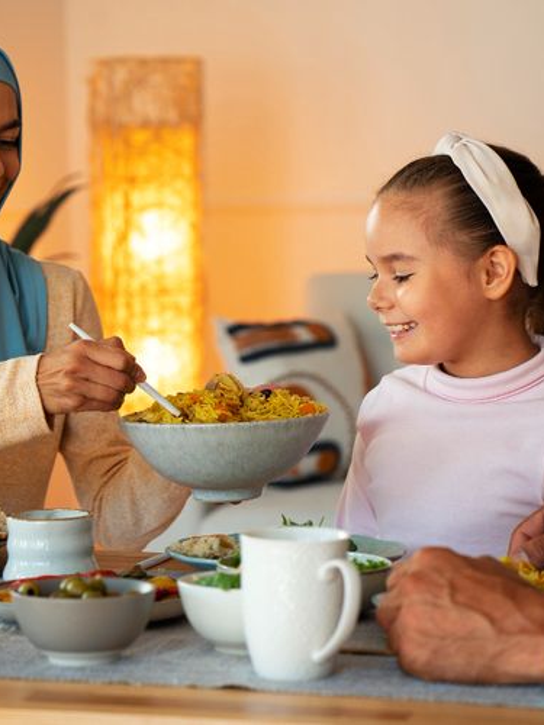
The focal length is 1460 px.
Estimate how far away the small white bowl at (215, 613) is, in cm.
129.0
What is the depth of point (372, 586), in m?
1.444
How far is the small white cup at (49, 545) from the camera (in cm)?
153.0
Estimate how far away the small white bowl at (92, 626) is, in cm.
125.0
